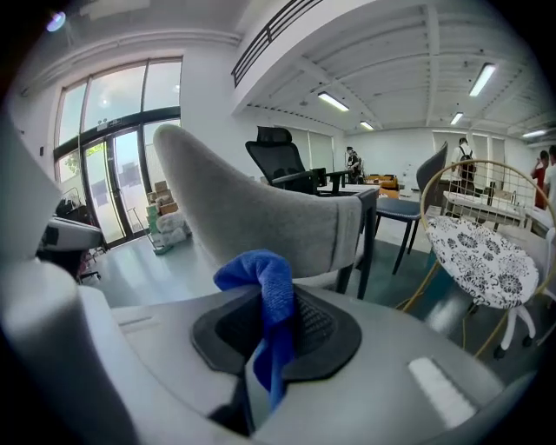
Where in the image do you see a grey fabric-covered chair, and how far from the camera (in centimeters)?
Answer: 253,217, 15 cm
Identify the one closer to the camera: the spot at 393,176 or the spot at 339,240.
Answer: spot at 339,240
